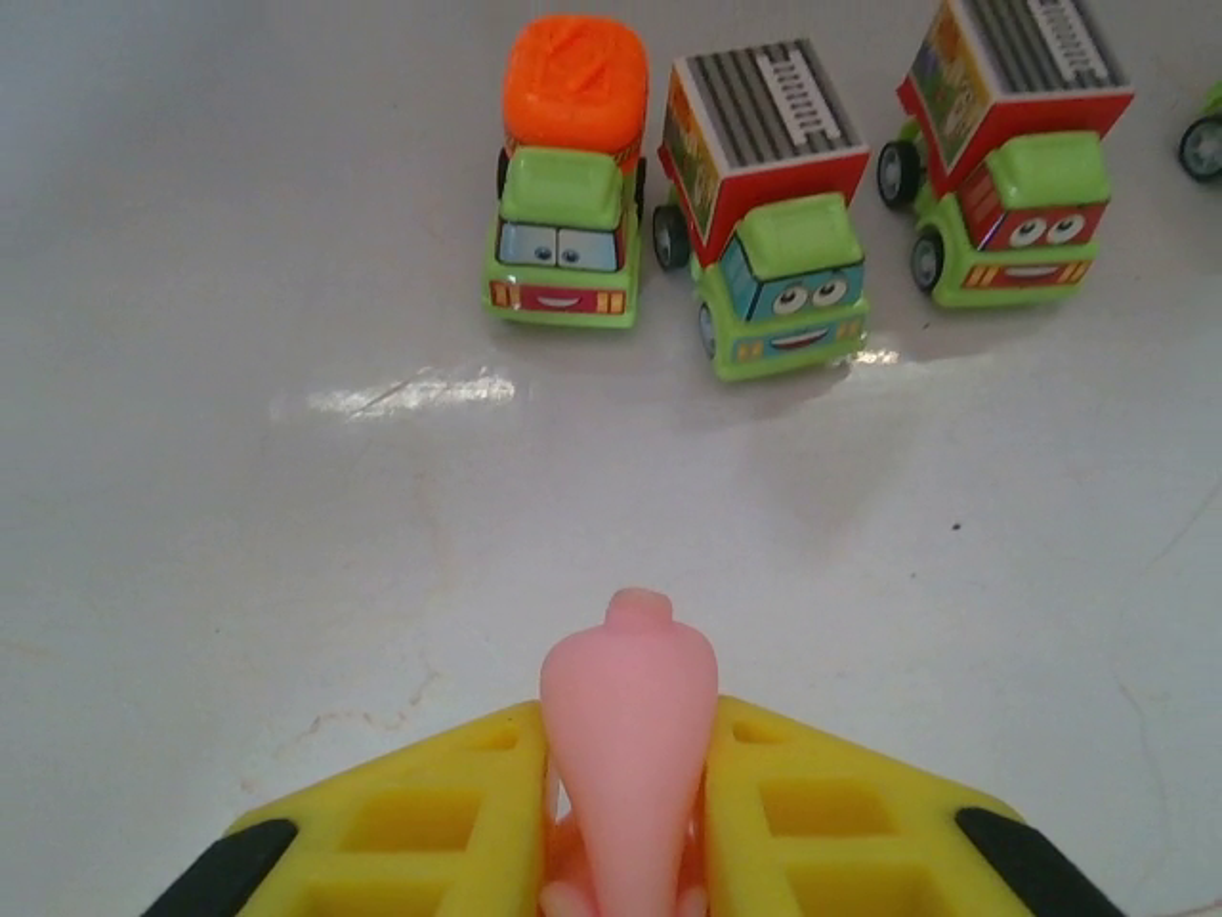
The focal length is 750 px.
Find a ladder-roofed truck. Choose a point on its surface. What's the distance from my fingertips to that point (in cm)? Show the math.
Where the fingertips would meet: at (624, 737), depth ≈ 9.4 cm
Ladder-roofed truck: at (1016, 90), depth ≈ 12.6 cm
Forward = object depth - fingertip depth = 12.6 - 9.4 = 3.2 cm
Right of the fingertips ≈ 6.7 cm
Down from the fingertips ≈ -9.7 cm
Straight-line distance = √(forward² + right² + down²) = √(3.2² + 6.7² + (-9.7)²) = 12.2 cm
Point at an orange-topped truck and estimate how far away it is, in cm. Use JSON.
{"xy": [562, 262], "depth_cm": 13.3}
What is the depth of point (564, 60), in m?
0.13
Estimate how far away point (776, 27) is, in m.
0.18
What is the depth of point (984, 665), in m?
0.12
